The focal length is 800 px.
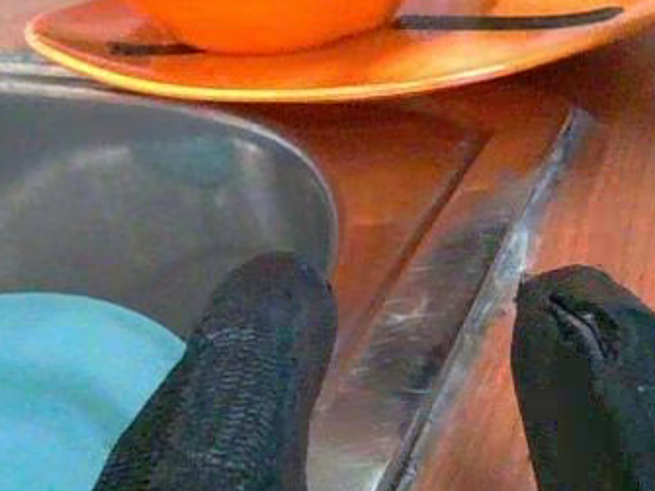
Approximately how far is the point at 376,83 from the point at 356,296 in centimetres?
6.9

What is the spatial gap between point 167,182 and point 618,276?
0.566 feet

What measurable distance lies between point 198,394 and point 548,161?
0.160 m

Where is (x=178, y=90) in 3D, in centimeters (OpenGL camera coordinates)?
(-4.2, 4.3, -22.3)

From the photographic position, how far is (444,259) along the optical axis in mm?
177

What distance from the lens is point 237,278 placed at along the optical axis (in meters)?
0.090

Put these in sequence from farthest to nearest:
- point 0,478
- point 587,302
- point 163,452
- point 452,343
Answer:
point 0,478 > point 452,343 > point 587,302 > point 163,452

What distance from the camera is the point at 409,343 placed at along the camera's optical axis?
0.155 m

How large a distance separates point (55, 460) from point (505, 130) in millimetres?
175

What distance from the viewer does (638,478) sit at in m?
0.062

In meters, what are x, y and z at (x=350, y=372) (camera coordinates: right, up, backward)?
(0.004, -0.025, -0.151)

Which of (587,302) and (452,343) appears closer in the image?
(587,302)

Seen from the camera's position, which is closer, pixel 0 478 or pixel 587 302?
pixel 587 302

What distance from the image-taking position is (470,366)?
0.512ft

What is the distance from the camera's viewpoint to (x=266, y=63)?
264 millimetres

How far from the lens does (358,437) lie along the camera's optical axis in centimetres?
13.8

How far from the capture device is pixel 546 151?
8.42 inches

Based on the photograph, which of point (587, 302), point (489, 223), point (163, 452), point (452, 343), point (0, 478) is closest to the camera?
point (163, 452)

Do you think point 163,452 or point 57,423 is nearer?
point 163,452

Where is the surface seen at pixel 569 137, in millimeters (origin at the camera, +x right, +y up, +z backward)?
(69, 30, -222)

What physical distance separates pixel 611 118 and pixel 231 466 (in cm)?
20.4

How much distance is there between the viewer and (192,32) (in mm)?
266

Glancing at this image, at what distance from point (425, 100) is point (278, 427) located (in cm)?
19.4
